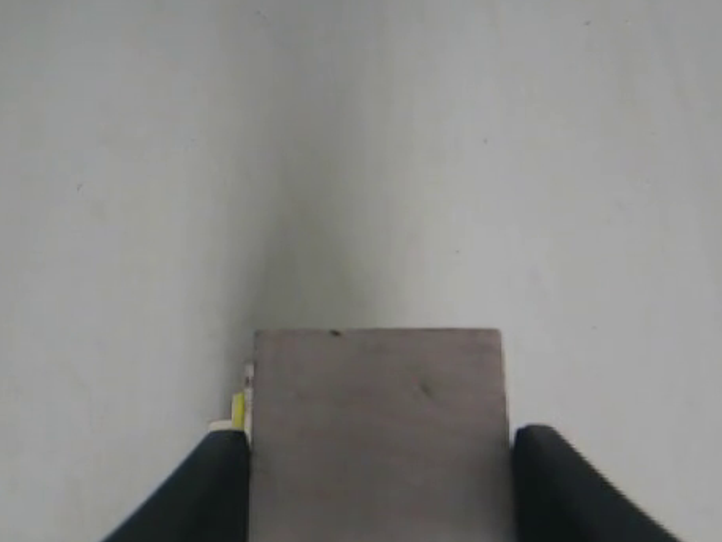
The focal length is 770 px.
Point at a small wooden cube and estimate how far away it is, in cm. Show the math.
Pixel: (382, 434)
Edge pixels: (252, 463), (508, 459)
Apparent size = √((508 − 252)² + (463 − 459)²) = 256 px
Physical size ≈ 3.7 cm
Distance = focal length × physical size / apparent size = 770 × 3.7 / 256 = 11.1 cm
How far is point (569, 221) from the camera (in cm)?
43.2
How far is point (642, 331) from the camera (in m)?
0.407
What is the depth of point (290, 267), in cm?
39.5
